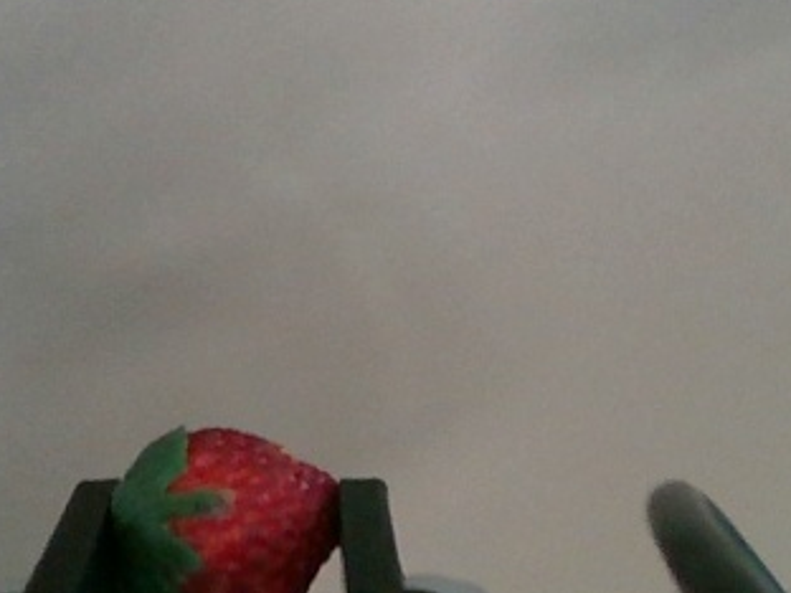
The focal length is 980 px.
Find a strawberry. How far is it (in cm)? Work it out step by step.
Position in the image: (224, 520)
Opposite edges: (119, 482), (307, 588)
Size in the image = √((307 − 119)² + (588 − 482)²) = 216 px
Physical size ≈ 3.2 cm
Depth = focal length × physical size ÷ size in the image = 980 × 3.2 ÷ 216 = 14.5 cm
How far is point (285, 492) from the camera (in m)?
0.144
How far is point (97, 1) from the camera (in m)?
0.292
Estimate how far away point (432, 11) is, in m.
0.296
